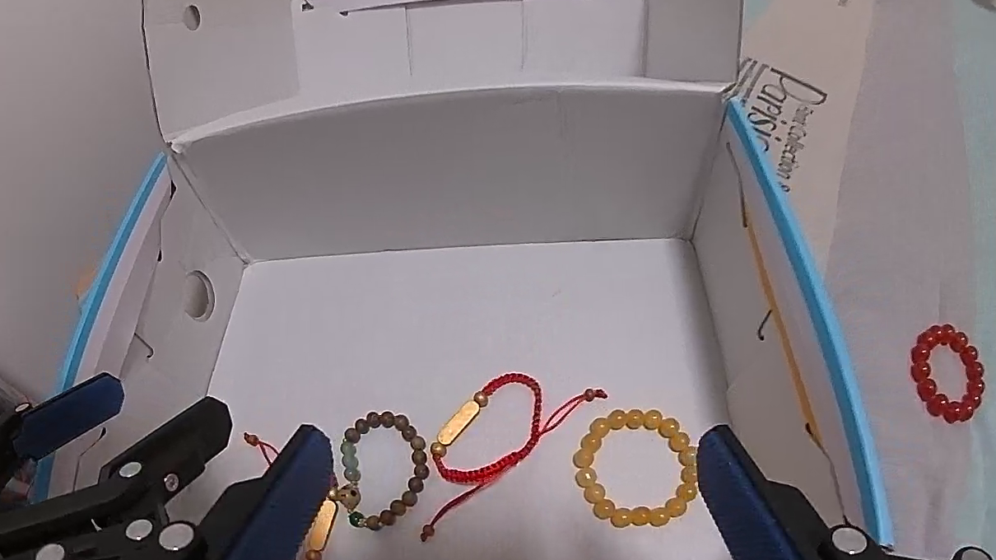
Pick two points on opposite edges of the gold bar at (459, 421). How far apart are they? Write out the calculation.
Real size ≈ 3.0 cm
Endpoints: (440, 442), (477, 403)
Size in pixels = √((477 - 440)² + (442 - 403)²) = 54 px
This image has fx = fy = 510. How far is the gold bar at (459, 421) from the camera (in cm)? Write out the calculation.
Depth = focal length × real size / size in pixels = 510 × 3.0 / 54 = 28.3 cm
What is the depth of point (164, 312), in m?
0.252
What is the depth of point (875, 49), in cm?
50.0
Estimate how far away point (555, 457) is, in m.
0.259
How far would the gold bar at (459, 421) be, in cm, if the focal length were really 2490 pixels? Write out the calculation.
Depth = focal length × real size / size in pixels = 2490 × 3.0 / 54 = 138.3 cm
